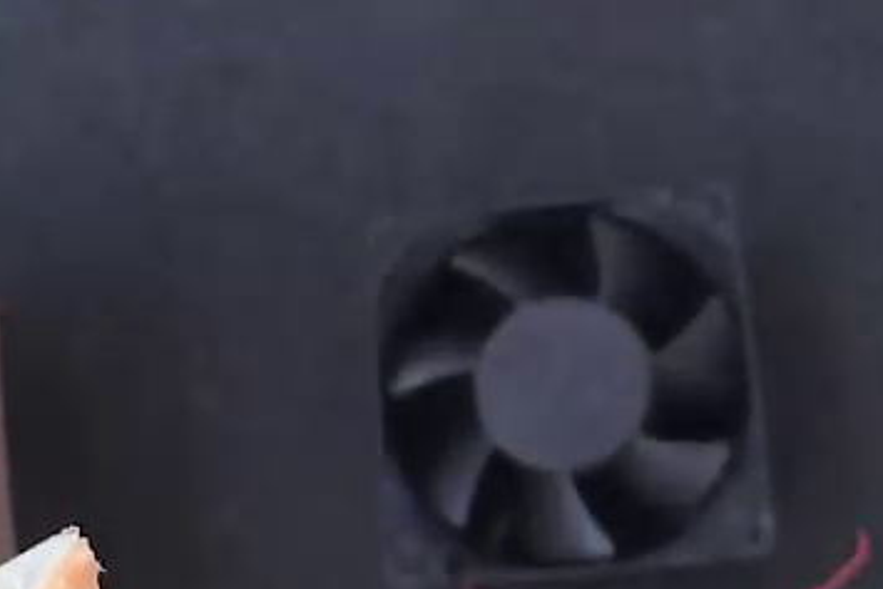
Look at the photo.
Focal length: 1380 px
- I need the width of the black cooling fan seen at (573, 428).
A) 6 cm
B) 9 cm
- B
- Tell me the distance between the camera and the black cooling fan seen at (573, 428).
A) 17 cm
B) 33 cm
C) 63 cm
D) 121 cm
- B
